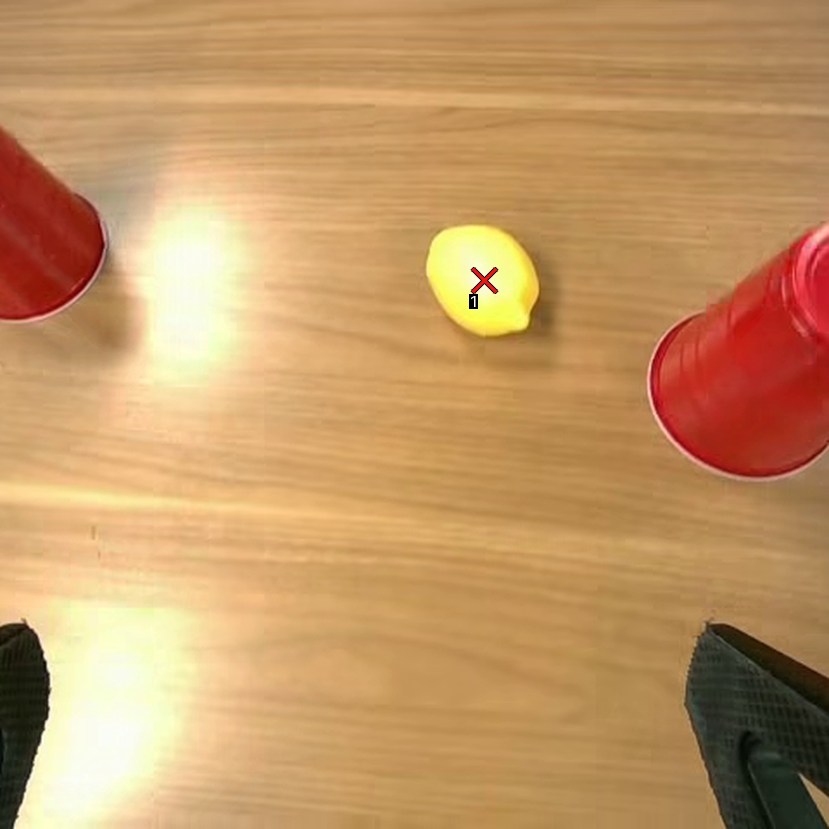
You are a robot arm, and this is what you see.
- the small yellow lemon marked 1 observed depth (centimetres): 33.5
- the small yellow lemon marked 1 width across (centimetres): 5.6
